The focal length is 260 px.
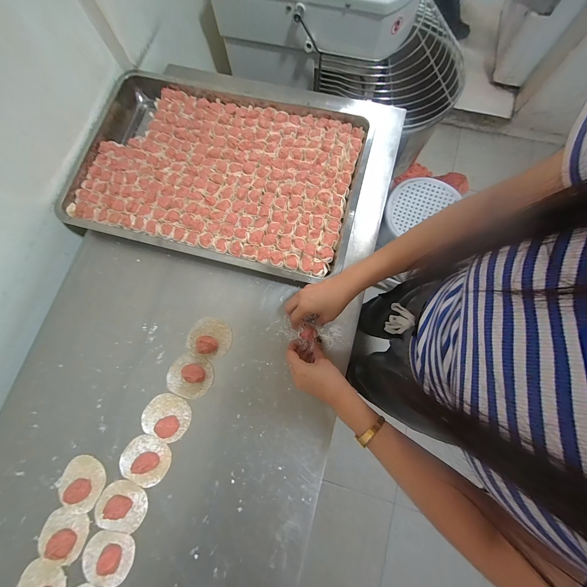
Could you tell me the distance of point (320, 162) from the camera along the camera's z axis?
0.546 metres

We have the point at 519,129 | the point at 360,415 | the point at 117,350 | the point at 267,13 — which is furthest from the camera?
the point at 519,129

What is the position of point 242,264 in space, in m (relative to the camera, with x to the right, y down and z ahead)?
(-0.095, -0.053, 0.485)

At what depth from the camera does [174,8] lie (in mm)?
698

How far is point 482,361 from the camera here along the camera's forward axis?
0.653 ft

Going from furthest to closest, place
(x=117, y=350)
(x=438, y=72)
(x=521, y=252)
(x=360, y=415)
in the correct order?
(x=438, y=72)
(x=117, y=350)
(x=360, y=415)
(x=521, y=252)

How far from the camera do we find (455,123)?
4.767 feet

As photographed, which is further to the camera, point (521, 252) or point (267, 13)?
point (267, 13)

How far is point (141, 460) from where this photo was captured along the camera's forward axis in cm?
43.8

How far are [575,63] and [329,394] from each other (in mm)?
1675

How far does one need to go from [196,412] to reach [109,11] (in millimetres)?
796

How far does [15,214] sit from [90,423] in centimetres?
40.8

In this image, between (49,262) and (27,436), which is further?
(49,262)

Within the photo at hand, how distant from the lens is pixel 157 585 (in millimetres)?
410

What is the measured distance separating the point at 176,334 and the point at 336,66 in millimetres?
816

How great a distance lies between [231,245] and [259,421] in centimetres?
33.4

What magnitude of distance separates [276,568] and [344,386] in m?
0.312

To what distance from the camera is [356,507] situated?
1128 millimetres

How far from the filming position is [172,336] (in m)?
0.506

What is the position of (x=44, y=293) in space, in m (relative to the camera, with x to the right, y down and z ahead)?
(-0.523, 0.001, 0.543)

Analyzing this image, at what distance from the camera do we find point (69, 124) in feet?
1.743

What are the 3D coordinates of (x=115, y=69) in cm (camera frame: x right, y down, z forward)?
(-39.7, -49.9, 58.2)

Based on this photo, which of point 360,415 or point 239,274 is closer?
point 360,415
